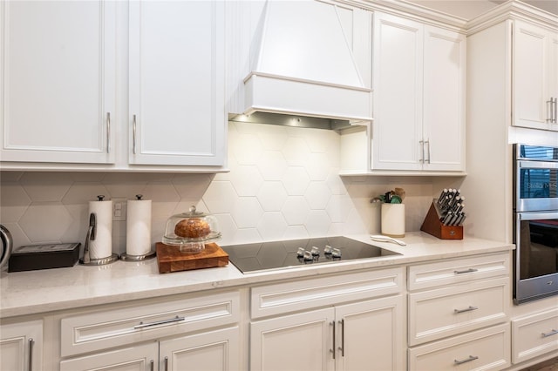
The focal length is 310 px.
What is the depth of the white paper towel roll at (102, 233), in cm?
156.3
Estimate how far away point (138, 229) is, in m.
1.634
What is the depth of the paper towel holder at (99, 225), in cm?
153.8
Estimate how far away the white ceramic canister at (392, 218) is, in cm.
224.4
